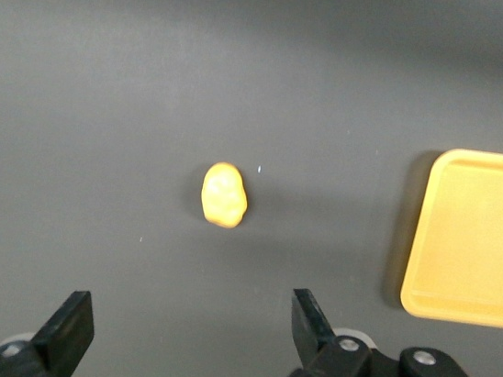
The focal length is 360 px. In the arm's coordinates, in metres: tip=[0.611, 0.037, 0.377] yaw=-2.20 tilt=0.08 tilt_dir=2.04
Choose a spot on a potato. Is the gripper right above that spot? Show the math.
Potato: at (224, 194)
Where the gripper would land: (218, 184)
Gap right in the image ≈ 0.009 m
Gap up in the image ≈ -0.014 m
Image right, in the arm's axes = (cos(yaw), sin(yaw)) = (cos(-2.20), sin(-2.20)) = (-0.589, -0.808)
Image up, in the arm's axes = (-sin(yaw), cos(yaw)) = (0.808, -0.589)
Move = gap right · image right + gap up · image up = 0.009 · (-0.589, -0.808) + (-0.014) · (0.808, -0.589) = (-0.017, 0.001) m
New position = tip + move = (0.611, 0.037) + (-0.017, 0.001) = (0.594, 0.038) m
Distance to move = √((-0.017)² + 0.001²) = 0.017 m
Lined up (within 0.02 m)? 0.017 < 0.02, so yes
